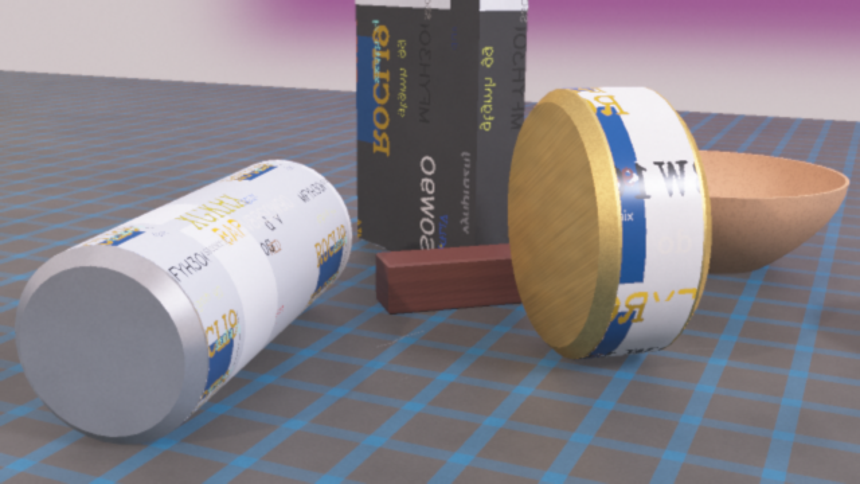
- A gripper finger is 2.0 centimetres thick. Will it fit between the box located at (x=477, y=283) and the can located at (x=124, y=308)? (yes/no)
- no
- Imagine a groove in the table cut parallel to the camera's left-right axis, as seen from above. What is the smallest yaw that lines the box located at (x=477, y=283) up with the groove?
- ~17°
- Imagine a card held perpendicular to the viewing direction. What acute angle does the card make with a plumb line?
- ~15°
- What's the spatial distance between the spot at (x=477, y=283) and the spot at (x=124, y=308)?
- ~15.5 centimetres
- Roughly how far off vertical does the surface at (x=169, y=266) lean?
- ~54°
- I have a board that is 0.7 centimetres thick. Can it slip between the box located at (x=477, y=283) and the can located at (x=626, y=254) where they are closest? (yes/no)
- yes
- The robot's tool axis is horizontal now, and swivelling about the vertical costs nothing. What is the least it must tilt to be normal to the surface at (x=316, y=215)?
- ~31°
